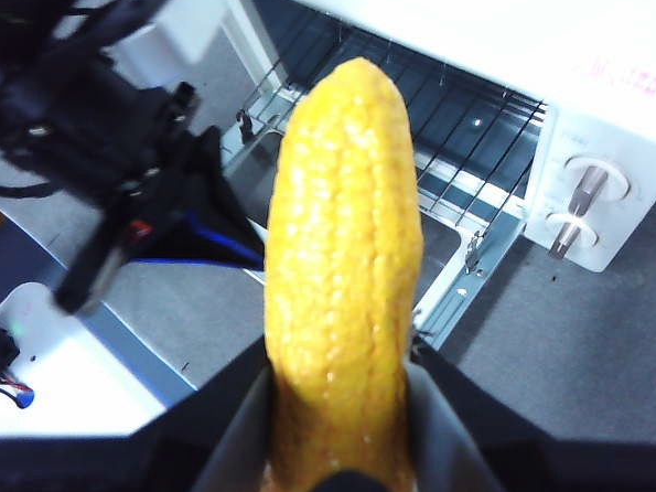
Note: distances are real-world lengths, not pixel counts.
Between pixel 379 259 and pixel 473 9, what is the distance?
0.232 m

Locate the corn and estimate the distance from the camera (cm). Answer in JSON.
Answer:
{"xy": [343, 271], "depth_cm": 9.7}

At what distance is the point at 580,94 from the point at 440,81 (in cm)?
22.8

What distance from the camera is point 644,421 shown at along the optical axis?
35.8 cm

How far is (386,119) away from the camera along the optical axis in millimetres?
103

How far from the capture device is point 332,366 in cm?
9.7

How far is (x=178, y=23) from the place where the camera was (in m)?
0.243

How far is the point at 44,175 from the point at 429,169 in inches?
11.18

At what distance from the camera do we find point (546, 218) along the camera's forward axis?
0.355 m

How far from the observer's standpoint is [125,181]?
0.856 ft

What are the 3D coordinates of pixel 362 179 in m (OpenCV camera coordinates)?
(0.007, -0.013, 0.099)

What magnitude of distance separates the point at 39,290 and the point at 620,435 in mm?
543

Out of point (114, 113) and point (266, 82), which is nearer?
point (114, 113)

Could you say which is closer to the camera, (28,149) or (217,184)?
(28,149)

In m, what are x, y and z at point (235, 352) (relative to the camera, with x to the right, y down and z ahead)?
(-0.083, 0.096, 0.449)

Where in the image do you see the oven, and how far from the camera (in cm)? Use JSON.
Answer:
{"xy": [598, 117], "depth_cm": 24.6}

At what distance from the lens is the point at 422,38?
0.283m

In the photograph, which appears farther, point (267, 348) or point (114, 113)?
point (114, 113)

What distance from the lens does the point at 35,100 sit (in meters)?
0.226
